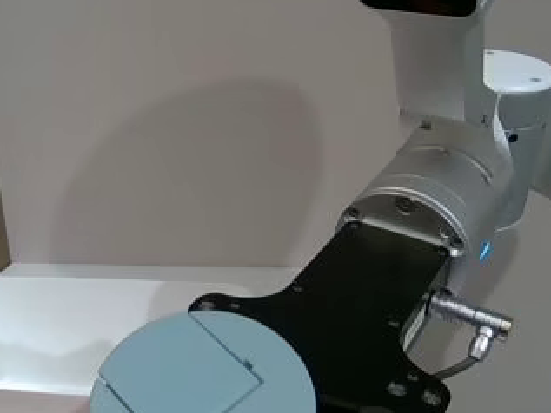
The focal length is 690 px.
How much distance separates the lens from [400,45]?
26.3cm

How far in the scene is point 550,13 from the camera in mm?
846

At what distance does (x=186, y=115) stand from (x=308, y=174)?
0.18 meters

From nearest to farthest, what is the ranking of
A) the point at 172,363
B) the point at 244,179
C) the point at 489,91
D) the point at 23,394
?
the point at 172,363 < the point at 489,91 < the point at 23,394 < the point at 244,179

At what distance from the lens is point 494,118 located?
1.039 ft

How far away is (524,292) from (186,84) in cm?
53.6

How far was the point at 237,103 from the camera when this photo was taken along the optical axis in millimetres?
900

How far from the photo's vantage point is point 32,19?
890mm

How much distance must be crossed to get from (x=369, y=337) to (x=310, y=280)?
0.111 feet

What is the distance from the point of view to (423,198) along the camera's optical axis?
27.8cm

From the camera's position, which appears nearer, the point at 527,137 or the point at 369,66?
the point at 527,137

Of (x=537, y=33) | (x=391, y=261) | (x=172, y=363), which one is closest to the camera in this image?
(x=172, y=363)

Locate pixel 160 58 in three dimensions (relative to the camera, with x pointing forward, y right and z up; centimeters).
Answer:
(89.0, -15.1, 19.5)

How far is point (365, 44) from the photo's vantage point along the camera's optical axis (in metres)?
0.87

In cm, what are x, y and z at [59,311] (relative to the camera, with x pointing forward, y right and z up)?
(63.7, -20.7, -10.1)

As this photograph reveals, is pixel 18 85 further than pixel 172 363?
Yes

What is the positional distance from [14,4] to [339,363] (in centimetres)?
83.0

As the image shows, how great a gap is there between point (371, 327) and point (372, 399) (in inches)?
1.25

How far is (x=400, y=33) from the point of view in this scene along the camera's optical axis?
0.840 ft

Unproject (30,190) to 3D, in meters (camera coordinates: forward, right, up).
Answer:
(0.959, -0.355, 0.024)

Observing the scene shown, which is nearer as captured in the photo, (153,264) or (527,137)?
(527,137)

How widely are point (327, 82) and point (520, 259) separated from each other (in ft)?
1.16

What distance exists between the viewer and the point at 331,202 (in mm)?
930
